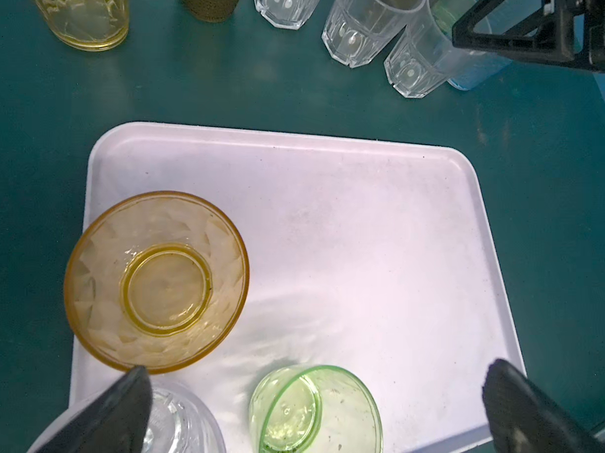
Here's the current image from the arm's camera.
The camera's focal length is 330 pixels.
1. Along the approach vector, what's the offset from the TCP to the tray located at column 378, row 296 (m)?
0.166 meters
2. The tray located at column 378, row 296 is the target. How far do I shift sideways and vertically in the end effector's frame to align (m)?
right 0.058 meters and down 0.131 meters
